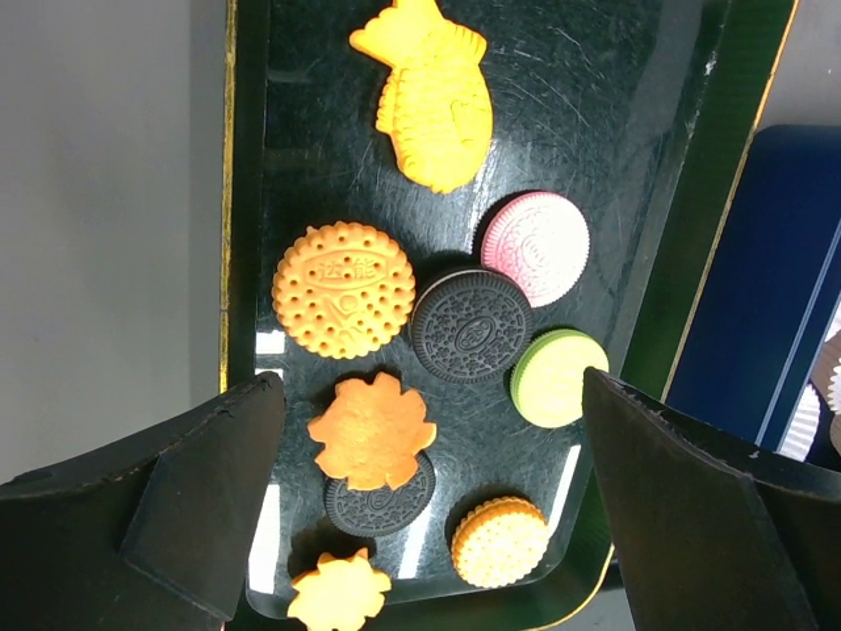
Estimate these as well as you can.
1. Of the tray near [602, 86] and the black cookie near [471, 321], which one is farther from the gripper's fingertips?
tray
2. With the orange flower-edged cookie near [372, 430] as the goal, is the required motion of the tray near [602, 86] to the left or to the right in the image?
left
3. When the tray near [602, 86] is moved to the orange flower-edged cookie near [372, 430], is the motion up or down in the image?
down
